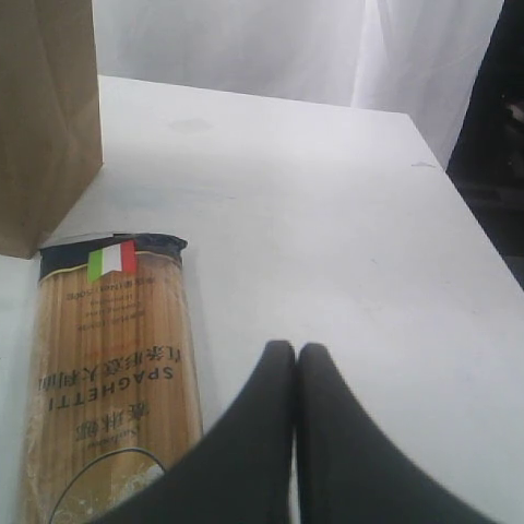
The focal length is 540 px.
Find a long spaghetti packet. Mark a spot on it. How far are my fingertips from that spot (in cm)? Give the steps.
Where the fingertips would meet: at (294, 382), depth ~ 12.0 cm
Long spaghetti packet: at (115, 415), depth ~ 26.2 cm
Ahead = object depth - fingertip depth = 26.2 - 12.0 = 14.2 cm
Right of the fingertips ~ -8.7 cm
Down from the fingertips ~ 5.3 cm
Total distance = sqrt(ahead**2 + right**2 + down**2) = sqrt(14.2**2 + (-8.7)**2 + 5.3**2) = 17.5 cm
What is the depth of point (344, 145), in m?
0.654
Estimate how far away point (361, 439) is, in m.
0.079
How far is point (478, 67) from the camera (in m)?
0.807
